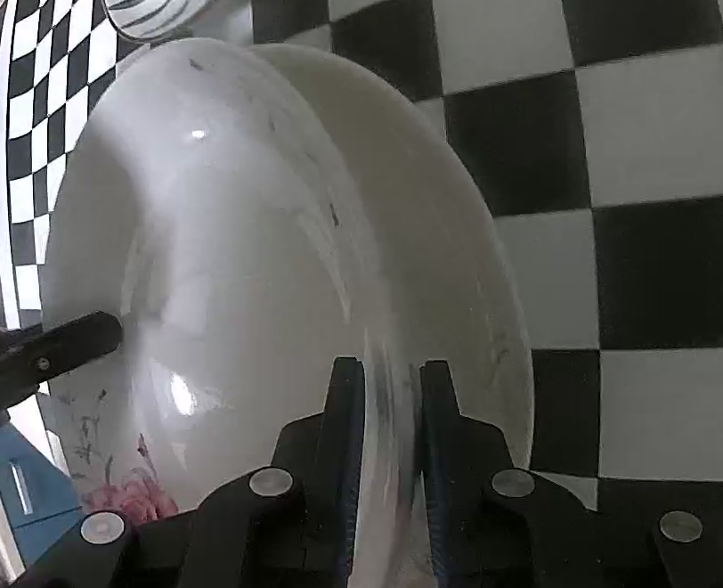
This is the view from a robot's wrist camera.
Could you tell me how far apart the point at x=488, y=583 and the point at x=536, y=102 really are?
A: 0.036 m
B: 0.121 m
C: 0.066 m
B: 0.121 m
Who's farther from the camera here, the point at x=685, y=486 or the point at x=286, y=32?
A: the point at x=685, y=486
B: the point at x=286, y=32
B: the point at x=286, y=32
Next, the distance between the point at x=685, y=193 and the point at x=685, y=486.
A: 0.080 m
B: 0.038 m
A: 0.080 m
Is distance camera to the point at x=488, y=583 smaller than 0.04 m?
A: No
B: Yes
A: No
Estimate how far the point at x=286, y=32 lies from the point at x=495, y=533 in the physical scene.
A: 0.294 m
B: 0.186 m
B: 0.186 m
